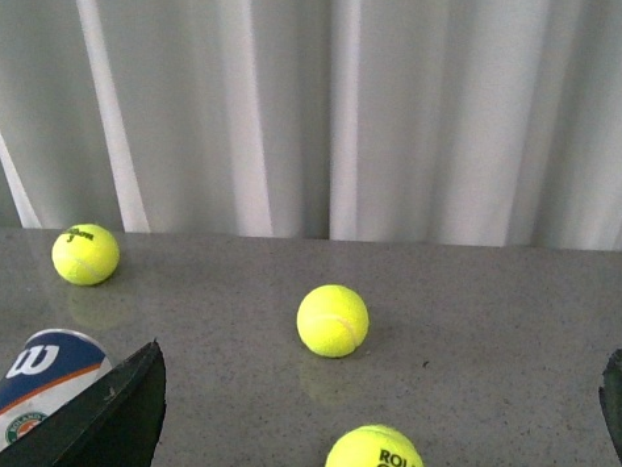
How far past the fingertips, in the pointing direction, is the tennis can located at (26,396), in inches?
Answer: roughly 7.0 inches
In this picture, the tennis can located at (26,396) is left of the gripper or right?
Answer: left
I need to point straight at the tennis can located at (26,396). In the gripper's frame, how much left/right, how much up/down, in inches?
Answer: left by 8.5 inches, then down by 7.8 inches
